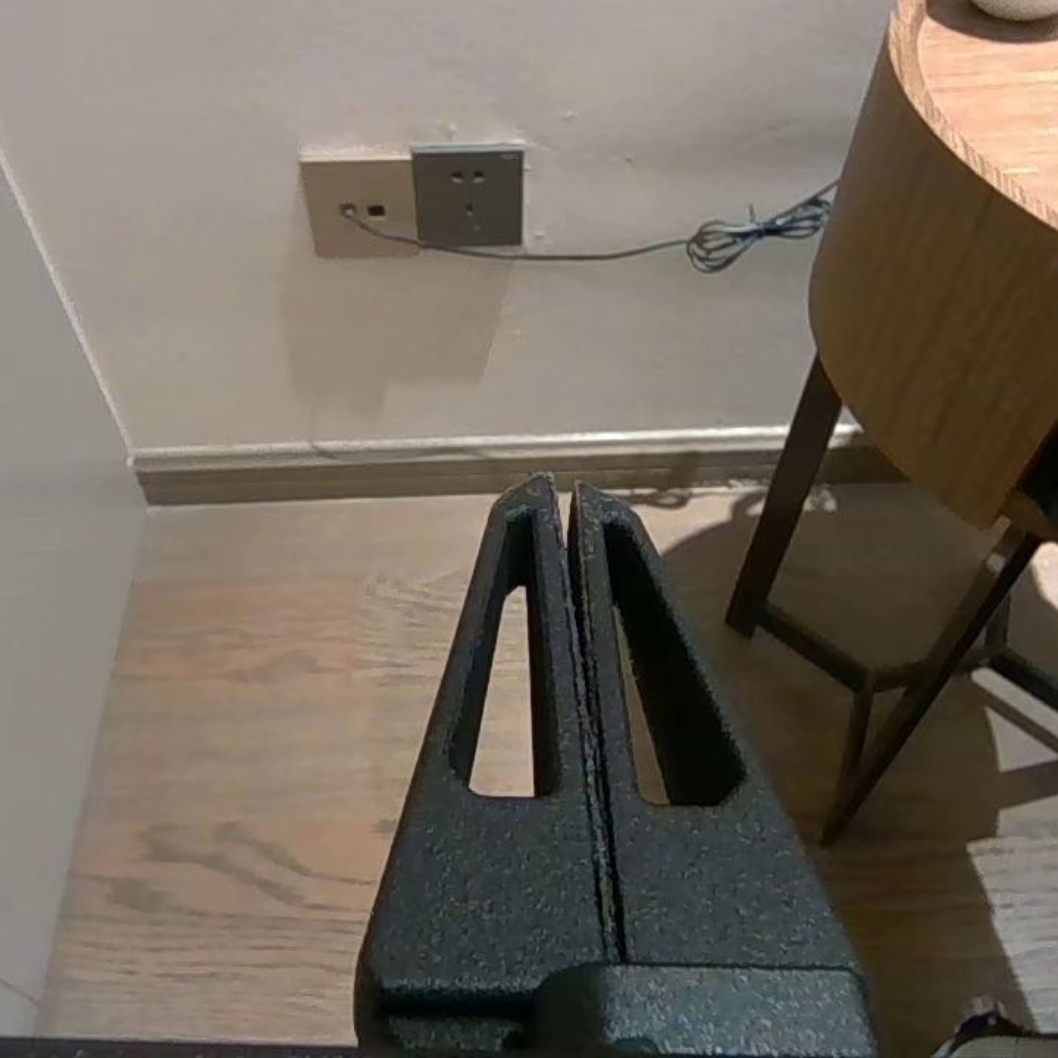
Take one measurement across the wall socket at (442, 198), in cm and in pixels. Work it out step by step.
Physical size ≈ 17.3 cm
Endpoints: (308, 210), (521, 191)
Size in pixels = √((521 − 308)² + (210 − 191)²) = 214 px
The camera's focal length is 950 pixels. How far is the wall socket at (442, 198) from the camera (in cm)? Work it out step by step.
Distance from the camera = focal length × physical size ÷ size in pixels = 950 × 17.3 ÷ 214 = 76.8 cm
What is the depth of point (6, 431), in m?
0.715
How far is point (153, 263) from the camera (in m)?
0.802
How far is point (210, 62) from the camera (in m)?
0.666
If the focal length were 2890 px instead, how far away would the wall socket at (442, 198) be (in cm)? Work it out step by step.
Distance from the camera = focal length × physical size ÷ size in pixels = 2890 × 17.3 ÷ 214 = 233.6 cm
